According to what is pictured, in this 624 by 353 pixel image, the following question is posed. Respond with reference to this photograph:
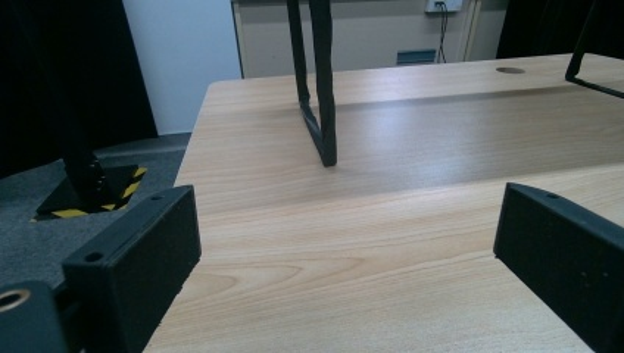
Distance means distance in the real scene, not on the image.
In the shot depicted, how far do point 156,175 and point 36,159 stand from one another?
67.3 cm

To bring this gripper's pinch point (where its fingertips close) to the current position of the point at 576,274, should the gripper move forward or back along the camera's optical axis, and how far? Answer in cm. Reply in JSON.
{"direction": "back", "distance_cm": 4.2}

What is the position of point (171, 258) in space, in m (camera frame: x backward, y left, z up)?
(-0.078, 0.034, -0.020)

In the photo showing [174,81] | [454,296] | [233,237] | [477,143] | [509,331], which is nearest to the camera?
[509,331]

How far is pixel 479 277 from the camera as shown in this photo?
19.5 cm

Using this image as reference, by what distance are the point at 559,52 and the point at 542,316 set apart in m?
1.762

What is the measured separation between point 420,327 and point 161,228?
0.148 m

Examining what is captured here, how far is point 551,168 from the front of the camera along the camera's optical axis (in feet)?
1.006

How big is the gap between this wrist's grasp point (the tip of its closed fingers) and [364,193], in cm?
16.9

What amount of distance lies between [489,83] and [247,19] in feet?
4.188

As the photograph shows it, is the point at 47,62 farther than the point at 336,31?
No

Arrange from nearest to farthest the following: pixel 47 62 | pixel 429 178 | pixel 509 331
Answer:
pixel 509 331, pixel 429 178, pixel 47 62

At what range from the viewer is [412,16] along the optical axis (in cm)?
162.2

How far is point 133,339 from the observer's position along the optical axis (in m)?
0.062

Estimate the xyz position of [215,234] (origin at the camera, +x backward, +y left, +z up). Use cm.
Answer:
(-23.5, 7.0, -4.3)

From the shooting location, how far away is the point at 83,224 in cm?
125.5

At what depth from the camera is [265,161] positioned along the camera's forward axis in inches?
13.19

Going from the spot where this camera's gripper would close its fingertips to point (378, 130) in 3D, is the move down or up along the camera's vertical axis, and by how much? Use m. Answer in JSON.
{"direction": "up", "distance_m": 0.064}

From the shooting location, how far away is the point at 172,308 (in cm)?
18.0

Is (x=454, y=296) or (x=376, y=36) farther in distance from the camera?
(x=376, y=36)

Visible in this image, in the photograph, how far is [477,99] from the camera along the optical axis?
49.2cm

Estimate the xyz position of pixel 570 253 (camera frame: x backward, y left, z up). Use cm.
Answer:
(-7.1, -5.9, -1.8)

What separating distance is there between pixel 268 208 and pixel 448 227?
140 millimetres

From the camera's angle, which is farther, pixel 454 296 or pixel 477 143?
pixel 477 143

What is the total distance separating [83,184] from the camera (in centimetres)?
135.2

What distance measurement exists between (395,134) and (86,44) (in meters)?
1.508

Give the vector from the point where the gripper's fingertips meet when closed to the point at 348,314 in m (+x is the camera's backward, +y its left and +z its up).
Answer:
(-0.063, -0.010, -0.070)
